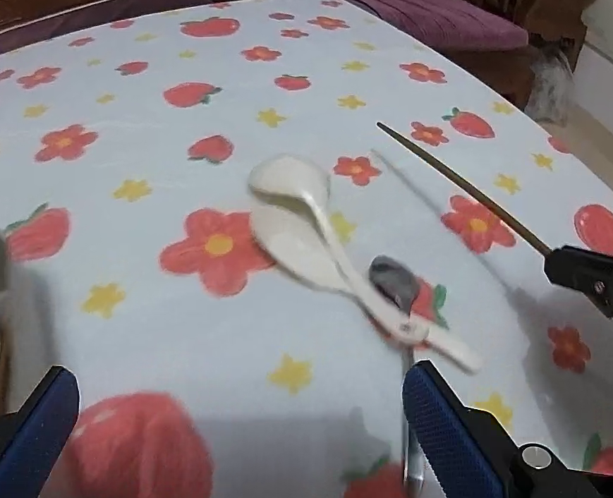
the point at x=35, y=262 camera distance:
0.23m
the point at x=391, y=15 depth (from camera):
0.84m
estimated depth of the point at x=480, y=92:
0.45m
